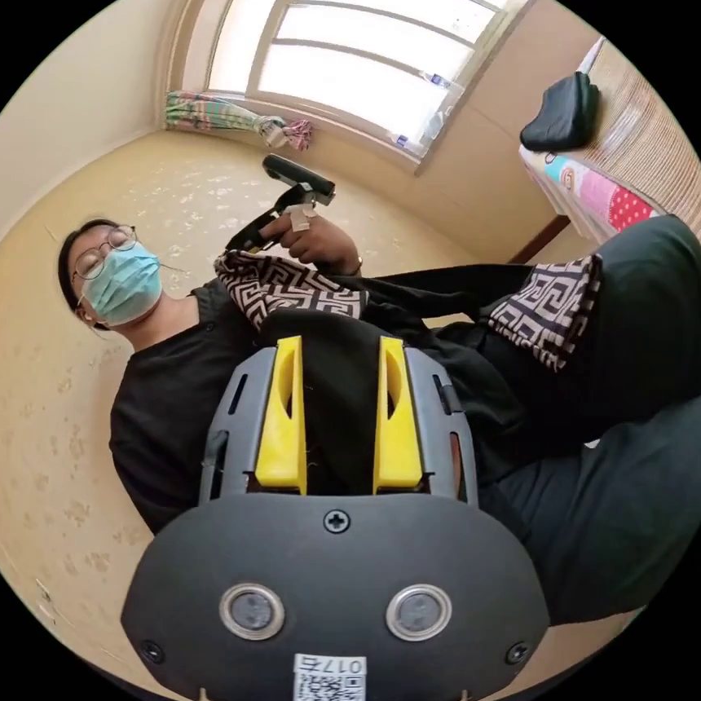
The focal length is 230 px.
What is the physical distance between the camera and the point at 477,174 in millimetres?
1065

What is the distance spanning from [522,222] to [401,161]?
3.019 ft

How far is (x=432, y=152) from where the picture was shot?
3.520 ft

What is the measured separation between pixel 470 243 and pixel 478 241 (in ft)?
0.192

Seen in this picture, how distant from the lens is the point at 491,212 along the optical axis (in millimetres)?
1214

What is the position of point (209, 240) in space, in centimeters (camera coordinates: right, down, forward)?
(-55.8, -44.1, 72.7)

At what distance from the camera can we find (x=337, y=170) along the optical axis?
1.356 meters

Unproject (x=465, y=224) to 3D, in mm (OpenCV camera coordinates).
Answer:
(842, -895, 1377)

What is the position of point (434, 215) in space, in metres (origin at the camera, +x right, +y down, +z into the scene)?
(0.623, -0.970, 1.421)

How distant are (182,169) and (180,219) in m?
0.618

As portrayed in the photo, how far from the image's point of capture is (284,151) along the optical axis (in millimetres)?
1271

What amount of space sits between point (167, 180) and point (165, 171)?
0.161m

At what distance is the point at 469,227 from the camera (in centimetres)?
138.0

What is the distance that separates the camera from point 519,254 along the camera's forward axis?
1335 millimetres

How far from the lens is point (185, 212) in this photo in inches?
29.21

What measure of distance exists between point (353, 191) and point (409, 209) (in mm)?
437

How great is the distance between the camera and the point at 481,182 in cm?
108.9
